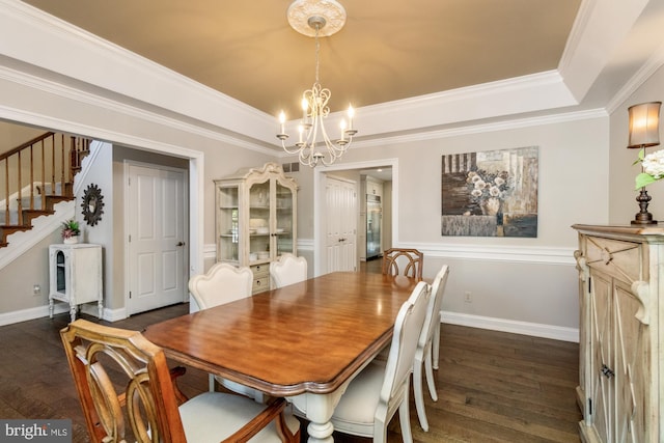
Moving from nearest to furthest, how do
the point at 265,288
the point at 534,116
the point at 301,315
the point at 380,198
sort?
the point at 301,315 < the point at 534,116 < the point at 265,288 < the point at 380,198

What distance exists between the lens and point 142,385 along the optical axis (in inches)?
33.7

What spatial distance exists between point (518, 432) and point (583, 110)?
2962 millimetres

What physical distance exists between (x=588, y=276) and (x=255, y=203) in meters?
3.27

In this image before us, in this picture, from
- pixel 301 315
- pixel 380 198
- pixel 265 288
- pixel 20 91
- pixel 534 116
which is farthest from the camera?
pixel 380 198

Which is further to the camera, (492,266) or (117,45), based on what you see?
(492,266)

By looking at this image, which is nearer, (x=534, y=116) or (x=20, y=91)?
(x=20, y=91)

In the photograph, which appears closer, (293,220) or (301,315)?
(301,315)

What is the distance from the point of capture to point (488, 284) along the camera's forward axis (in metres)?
3.53

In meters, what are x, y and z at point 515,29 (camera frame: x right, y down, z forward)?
(1.34, -1.40, 2.26)

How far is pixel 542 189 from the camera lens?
3246mm

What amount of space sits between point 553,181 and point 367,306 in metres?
2.62

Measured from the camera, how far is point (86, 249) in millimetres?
3797

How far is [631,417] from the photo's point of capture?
115cm

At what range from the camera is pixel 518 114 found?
318 centimetres

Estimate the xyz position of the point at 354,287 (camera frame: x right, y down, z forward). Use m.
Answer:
(0.17, 0.52, 2.42)

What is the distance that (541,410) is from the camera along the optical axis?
80.5 inches

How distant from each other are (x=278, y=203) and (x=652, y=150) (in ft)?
12.0

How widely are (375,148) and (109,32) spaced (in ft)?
9.63

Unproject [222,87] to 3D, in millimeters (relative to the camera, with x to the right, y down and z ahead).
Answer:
(-1156, -1414, 3266)

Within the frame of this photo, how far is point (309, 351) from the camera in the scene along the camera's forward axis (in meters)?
1.29

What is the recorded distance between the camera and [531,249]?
3309 mm

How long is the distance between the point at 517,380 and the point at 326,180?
11.7 feet
